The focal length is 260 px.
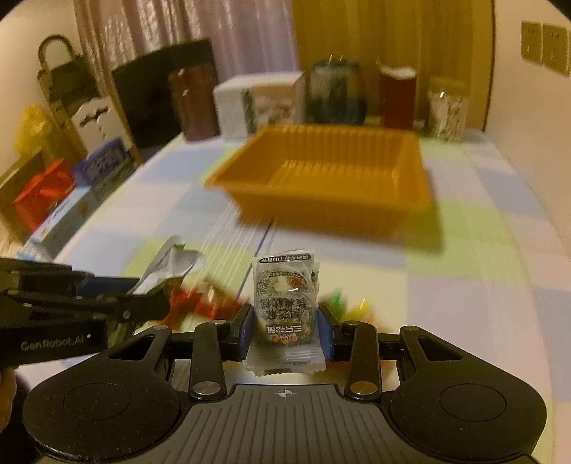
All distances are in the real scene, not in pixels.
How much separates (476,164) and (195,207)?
20.84 inches

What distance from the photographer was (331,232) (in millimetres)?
322

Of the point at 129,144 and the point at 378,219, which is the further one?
the point at 129,144

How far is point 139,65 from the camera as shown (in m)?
0.658

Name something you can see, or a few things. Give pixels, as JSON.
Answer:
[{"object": "clear speckled snack pouch", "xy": [286, 303]}]

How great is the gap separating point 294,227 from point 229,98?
362mm

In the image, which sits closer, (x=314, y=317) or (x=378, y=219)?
(x=314, y=317)

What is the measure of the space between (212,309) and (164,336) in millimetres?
160

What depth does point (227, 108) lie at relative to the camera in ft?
1.705

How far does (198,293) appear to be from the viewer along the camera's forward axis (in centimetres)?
25.0

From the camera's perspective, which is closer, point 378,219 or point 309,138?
point 378,219

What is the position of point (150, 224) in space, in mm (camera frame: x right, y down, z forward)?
(-213, -38, 386)

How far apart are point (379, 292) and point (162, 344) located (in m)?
0.223

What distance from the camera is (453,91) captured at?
0.399m

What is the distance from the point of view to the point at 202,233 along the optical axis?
1.155 ft

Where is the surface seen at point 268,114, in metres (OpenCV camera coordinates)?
(-0.033, -0.281, 0.512)

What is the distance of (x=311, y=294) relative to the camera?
139mm

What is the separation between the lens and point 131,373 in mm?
57
